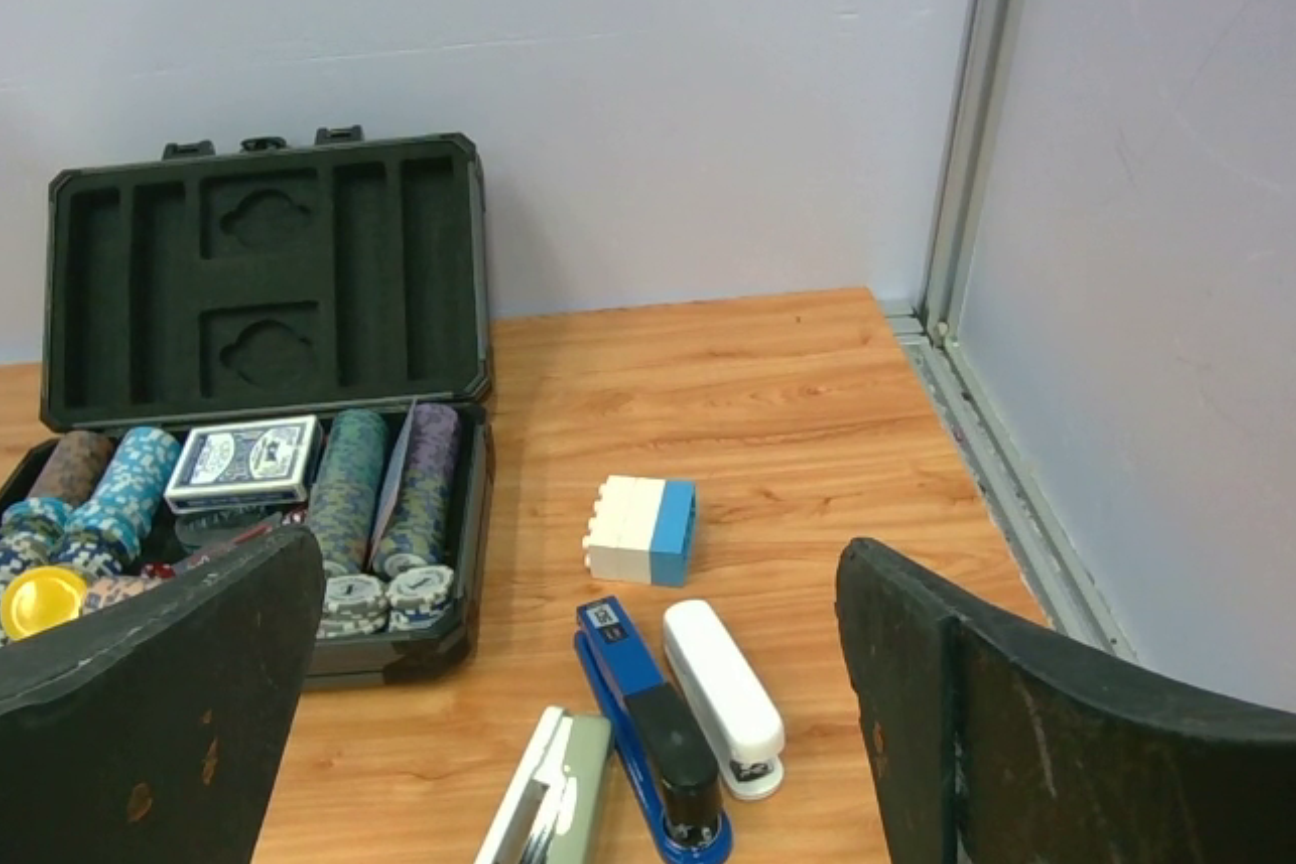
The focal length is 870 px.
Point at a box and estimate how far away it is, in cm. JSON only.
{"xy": [265, 293], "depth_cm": 64.9}
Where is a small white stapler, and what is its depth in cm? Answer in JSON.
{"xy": [722, 689], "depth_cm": 42.1}
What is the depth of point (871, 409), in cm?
65.6
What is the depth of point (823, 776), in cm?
43.4
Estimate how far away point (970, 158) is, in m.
0.695
